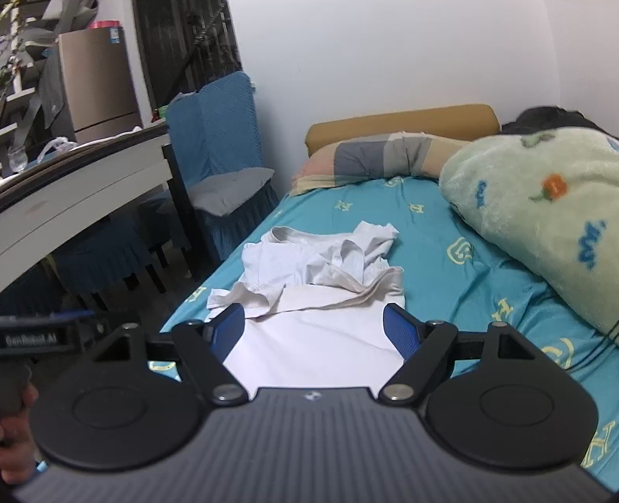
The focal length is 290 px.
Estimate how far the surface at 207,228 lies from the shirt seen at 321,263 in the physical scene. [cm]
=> 75.3 centimeters.
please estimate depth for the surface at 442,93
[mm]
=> 1028 millimeters.
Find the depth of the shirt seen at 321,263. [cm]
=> 47.4 centimeters.
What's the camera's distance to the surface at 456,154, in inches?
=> 21.3 inches.
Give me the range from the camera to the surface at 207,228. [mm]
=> 1090 millimeters.
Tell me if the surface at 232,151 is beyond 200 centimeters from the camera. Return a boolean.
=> False
